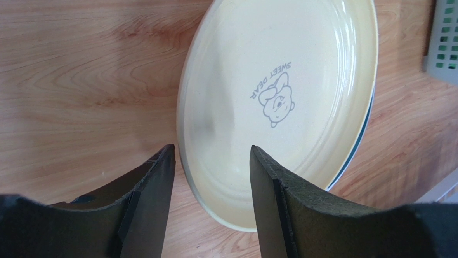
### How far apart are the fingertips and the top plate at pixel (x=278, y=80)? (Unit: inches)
3.6 in

